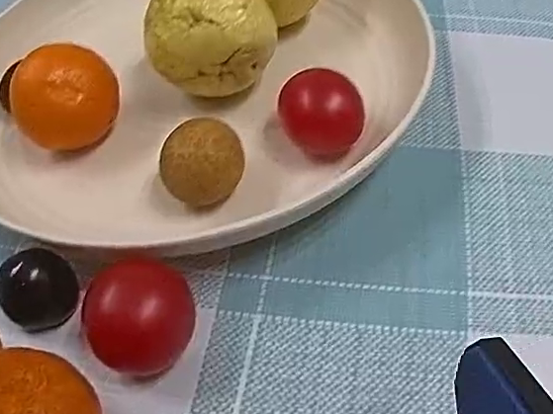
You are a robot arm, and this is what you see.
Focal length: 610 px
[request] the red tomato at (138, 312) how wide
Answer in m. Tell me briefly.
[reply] roughly 0.030 metres
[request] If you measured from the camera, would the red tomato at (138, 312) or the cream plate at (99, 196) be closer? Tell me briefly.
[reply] It's the red tomato.
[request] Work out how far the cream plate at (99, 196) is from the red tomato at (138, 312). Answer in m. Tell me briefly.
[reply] That's roughly 0.071 metres.
